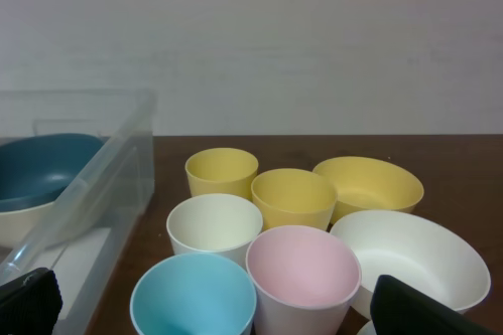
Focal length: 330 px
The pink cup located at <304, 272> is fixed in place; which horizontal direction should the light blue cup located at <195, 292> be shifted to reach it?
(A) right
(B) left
(A) right

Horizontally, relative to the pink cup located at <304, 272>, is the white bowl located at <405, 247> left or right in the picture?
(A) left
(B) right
(B) right

